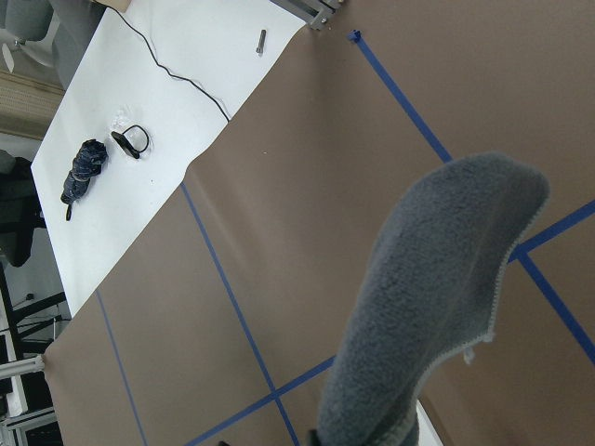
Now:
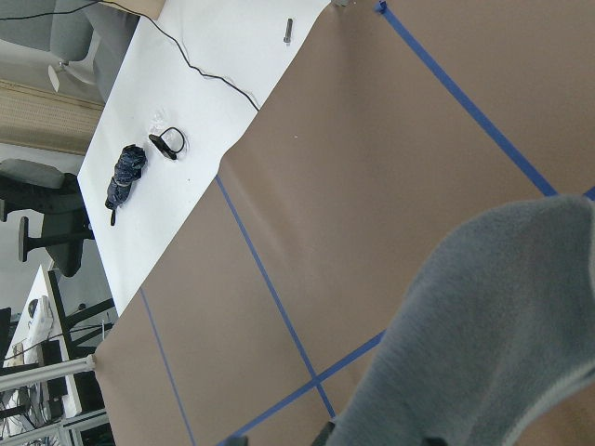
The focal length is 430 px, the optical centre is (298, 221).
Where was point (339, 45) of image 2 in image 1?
[313, 66]
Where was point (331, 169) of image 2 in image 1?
[299, 188]
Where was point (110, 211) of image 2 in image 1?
[65, 206]
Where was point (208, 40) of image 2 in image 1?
[178, 40]
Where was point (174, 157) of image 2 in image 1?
[137, 156]
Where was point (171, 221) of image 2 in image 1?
[131, 221]
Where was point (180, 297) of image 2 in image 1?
[139, 303]
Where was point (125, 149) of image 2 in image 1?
[84, 143]
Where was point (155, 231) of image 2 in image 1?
[114, 230]
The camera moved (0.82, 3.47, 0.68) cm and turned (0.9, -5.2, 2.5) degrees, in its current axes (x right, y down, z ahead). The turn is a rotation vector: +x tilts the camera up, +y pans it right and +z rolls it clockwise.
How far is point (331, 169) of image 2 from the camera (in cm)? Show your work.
Same point in image 1: (299, 188)
Lens distortion: small
Without the rotation = (299, 188) rotated by (-0.9, 5.2, -2.5) degrees = (337, 194)
Disparity in y = 194 - 169 = 25 px
Pixels from centre = 194 - 221 = -27 px
Depth = (focal length * move down - pixels from centre * move ahead) / disparity = (430 * 3.47 - (-27) * 0.68) / 25 = (1492.1 - (-18.36)) / 25 = 1510.46 / 25 = 60.4 cm
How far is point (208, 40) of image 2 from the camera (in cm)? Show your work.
Same point in image 1: (178, 40)
Lens distortion: small
Without the rotation = (178, 40) rotated by (-0.9, 5.2, -2.5) degrees = (212, 56)
Disparity in y = 56 - 40 = 16 px
Pixels from centre = 56 - 221 = -165 px
Depth = (focal length * move down - pixels from centre * move ahead) / disparity = (430 * 3.47 - (-165) * 0.68) / 16 = (1492.1 - (-112.2)) / 16 = 1604.3 / 16 = 100.3 cm
